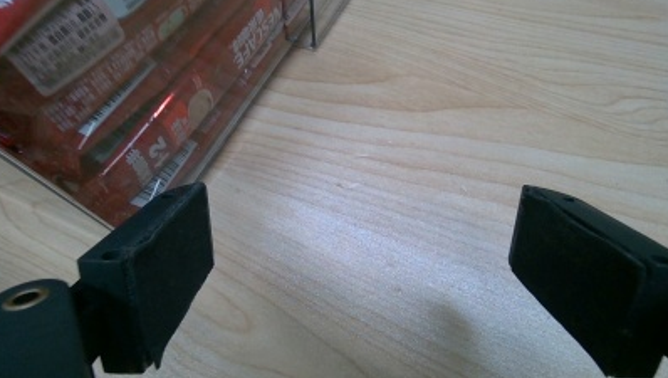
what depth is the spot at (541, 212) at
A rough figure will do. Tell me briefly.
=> Maybe 82 mm.
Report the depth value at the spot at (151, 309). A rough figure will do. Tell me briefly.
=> Its depth is about 66 mm.
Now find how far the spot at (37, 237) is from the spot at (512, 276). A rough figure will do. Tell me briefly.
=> Roughly 175 mm in a straight line.
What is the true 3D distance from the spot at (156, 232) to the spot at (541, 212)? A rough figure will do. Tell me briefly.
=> Roughly 82 mm in a straight line.
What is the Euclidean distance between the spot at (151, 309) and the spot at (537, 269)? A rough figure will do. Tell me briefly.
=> Approximately 83 mm.
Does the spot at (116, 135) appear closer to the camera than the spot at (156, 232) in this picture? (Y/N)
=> N.
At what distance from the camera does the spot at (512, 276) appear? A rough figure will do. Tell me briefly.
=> I'd estimate 125 mm.
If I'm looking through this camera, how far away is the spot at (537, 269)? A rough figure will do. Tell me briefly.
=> Somewhere near 84 mm.
